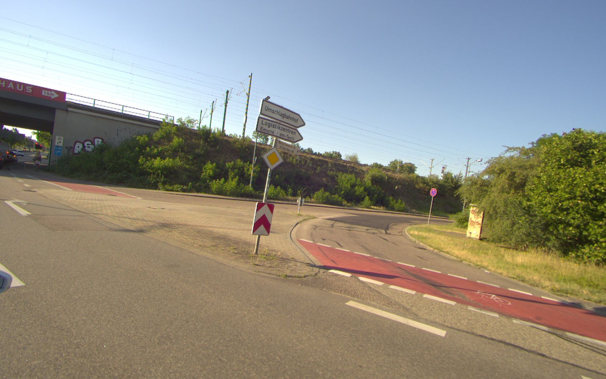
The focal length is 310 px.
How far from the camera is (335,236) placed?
13.4m

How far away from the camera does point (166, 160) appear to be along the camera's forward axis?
27.9 m

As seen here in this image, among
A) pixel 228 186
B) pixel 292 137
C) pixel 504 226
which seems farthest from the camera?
pixel 228 186

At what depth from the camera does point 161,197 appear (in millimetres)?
20671

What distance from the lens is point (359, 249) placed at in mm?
11099

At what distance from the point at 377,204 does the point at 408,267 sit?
109 feet

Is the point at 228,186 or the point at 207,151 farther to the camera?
the point at 207,151

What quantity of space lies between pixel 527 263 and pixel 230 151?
31063 millimetres

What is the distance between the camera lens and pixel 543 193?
1412 cm

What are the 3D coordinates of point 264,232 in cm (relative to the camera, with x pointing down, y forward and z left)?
(81, 760, 96)

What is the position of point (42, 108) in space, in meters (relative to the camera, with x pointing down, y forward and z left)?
(-8.84, 32.04, 26.96)

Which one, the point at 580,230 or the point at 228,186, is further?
the point at 228,186

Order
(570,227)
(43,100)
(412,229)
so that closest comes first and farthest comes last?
1. (570,227)
2. (412,229)
3. (43,100)

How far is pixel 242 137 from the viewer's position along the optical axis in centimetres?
4002

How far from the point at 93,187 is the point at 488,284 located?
23142 millimetres

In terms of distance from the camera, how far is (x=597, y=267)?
37.4 ft

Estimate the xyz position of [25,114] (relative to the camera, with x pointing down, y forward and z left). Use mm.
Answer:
(-8085, 31421, 28173)

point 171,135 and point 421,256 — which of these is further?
point 171,135

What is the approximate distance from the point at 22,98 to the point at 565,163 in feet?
138

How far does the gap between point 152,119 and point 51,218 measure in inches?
1220

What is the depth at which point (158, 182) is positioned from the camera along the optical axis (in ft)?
87.2

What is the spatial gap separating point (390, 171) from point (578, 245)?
4337cm

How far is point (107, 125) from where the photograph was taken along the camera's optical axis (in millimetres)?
33377
